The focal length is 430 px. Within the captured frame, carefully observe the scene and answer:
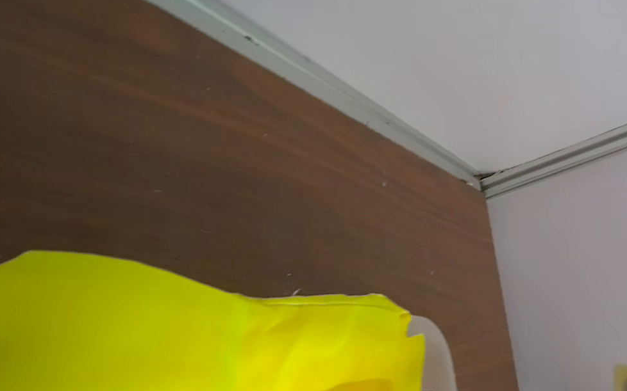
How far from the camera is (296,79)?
0.468m

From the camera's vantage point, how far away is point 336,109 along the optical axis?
0.498 metres

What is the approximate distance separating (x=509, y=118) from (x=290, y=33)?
0.313 meters

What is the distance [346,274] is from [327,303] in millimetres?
209

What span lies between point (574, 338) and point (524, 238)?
0.171 metres

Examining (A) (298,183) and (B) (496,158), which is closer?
(A) (298,183)

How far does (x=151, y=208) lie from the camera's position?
32.2 cm

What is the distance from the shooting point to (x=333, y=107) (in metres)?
0.497

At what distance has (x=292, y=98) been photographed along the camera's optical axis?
45.4 centimetres

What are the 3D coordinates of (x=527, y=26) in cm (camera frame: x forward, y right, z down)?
(40.7, 21.4, -15.8)

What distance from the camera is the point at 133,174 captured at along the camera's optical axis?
32.1 centimetres

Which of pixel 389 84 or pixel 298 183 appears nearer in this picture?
pixel 298 183

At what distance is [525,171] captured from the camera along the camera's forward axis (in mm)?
680

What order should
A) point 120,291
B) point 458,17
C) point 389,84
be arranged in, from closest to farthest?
point 120,291
point 458,17
point 389,84

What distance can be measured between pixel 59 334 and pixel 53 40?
22.6cm

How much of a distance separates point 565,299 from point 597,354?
0.291 feet

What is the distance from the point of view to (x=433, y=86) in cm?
50.7

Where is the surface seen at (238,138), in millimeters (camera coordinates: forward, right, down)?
(392, -58, -42)

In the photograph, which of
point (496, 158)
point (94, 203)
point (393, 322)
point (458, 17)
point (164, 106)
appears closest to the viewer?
point (393, 322)

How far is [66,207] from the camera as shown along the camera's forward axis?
0.947 ft

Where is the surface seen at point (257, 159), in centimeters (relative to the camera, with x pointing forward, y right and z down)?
(39.8, -4.3, -2.7)

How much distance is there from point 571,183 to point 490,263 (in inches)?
7.14

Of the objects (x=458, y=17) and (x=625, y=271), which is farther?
(x=625, y=271)
